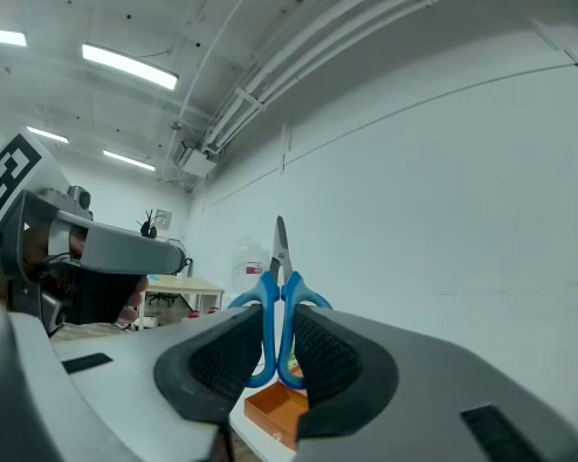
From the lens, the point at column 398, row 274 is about 85.7 cm away.
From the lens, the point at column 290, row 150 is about 174.9 cm away.
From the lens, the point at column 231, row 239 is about 229.5 cm away.
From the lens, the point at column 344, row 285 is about 106.6 cm away.
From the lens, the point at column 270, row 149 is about 205.3 cm away.
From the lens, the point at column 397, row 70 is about 97.9 cm away.
